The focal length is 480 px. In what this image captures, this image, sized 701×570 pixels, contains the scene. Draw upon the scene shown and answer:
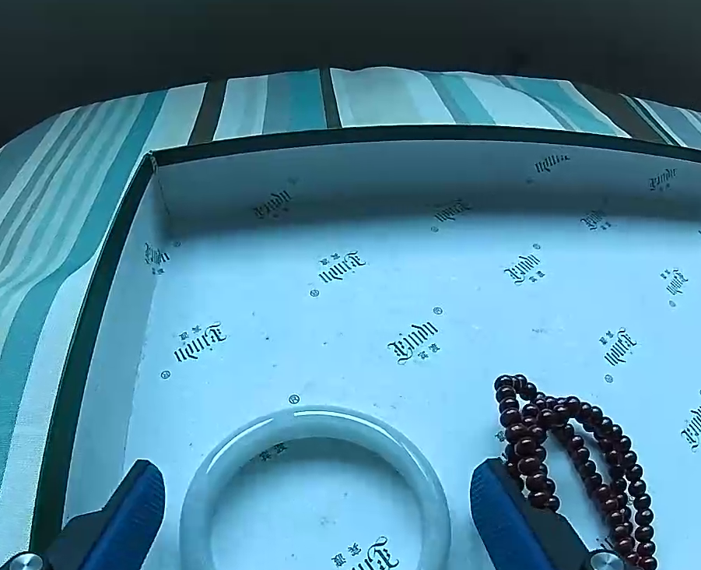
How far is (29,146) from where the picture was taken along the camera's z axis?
317 mm

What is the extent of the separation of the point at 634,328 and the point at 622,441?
61 mm

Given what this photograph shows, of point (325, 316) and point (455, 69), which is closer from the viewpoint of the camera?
point (325, 316)

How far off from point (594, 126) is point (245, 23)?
1.395 ft

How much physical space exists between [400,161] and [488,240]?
0.162 feet

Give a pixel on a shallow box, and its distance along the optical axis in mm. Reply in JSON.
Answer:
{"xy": [133, 230], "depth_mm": 163}

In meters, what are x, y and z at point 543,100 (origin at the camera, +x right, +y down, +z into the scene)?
(0.149, -0.145, 0.329)

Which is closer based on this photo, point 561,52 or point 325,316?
point 325,316

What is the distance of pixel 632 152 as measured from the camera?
20.3 centimetres

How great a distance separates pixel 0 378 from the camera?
0.147 meters

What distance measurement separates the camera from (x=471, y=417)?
5.44 inches

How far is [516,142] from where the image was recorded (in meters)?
0.198

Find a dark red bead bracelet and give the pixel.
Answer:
(582, 460)

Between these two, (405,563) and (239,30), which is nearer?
(405,563)

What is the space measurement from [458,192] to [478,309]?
0.211 feet

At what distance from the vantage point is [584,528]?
111 mm

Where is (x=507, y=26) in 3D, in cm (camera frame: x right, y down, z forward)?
(21.4, -35.4, 55.4)

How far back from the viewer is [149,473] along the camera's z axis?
98 millimetres

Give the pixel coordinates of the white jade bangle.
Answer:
[314,529]

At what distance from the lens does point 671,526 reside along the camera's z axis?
10.9 centimetres
